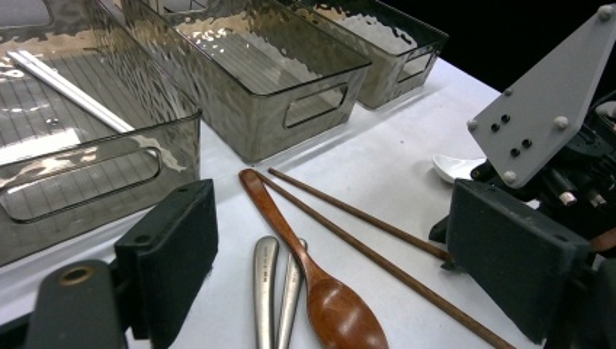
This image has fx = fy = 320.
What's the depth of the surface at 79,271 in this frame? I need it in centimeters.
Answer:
6 cm
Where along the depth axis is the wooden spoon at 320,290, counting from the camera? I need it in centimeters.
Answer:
21 cm
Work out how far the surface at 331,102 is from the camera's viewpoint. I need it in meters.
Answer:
0.34 m
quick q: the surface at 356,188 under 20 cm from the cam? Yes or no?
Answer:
no
